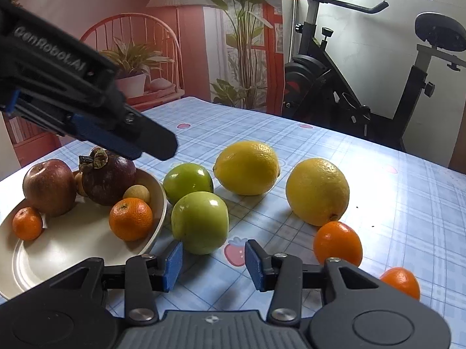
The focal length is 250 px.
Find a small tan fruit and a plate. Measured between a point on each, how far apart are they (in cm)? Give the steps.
Small tan fruit: at (136, 189), depth: about 22.9 cm
Plate: at (79, 235), depth: about 21.1 cm
Gap across the image: about 7.3 cm
Depth gap = 22.9 - 21.1 = 1.8 cm
Distance = sqrt(gap across the image^2 + depth gap^2) = sqrt(7.3^2 + 1.8^2) = 7.5 cm
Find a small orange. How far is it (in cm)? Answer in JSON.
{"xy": [129, 216], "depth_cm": 18.6}
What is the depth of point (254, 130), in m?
0.40
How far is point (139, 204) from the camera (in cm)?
19.7
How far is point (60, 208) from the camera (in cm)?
22.3
